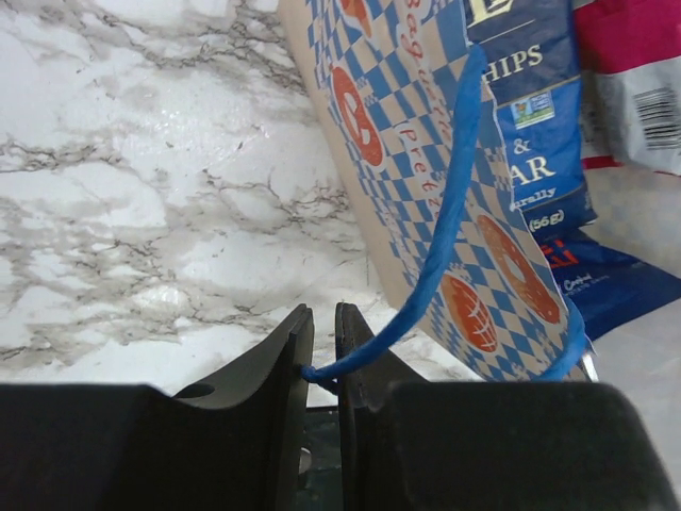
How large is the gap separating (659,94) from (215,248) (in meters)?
0.316

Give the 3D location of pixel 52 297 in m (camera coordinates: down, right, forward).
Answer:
(0.029, -0.235, 0.333)

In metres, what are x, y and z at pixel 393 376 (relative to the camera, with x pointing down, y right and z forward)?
(0.023, 0.010, 0.083)

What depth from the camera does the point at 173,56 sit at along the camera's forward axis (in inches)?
12.63

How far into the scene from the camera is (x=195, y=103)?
33.0 cm

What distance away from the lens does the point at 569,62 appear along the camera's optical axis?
0.227 m

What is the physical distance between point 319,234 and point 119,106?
0.187 metres

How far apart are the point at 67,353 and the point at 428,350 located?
326 mm

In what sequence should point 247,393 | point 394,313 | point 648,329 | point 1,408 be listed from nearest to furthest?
point 1,408 < point 247,393 < point 648,329 < point 394,313

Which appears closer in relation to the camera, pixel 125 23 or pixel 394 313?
pixel 125 23

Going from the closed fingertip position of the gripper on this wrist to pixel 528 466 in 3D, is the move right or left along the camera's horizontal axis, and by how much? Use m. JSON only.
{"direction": "right", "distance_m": 0.020}

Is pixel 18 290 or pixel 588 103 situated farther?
pixel 18 290

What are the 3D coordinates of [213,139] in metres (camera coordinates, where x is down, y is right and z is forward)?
(-0.099, -0.107, 0.339)

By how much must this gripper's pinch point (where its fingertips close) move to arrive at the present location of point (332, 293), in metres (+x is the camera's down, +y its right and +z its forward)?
(0.011, -0.004, 0.238)

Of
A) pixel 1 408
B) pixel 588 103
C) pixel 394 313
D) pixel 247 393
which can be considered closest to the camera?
pixel 1 408

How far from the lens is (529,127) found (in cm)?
24.1

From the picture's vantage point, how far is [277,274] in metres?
0.372

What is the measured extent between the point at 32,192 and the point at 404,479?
0.381 m

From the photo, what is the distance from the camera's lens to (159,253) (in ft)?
1.134

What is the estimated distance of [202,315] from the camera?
1.192 feet

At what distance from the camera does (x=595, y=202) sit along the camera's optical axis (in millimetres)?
319

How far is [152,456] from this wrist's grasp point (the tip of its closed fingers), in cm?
11.5

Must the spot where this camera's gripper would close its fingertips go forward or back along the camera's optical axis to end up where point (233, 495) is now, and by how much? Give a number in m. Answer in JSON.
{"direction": "back", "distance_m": 0.092}

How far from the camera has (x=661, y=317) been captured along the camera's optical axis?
0.772 feet

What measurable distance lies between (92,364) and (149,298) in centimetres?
7.4

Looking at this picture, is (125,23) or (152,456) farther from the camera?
(125,23)

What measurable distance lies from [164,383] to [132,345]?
0.044 m
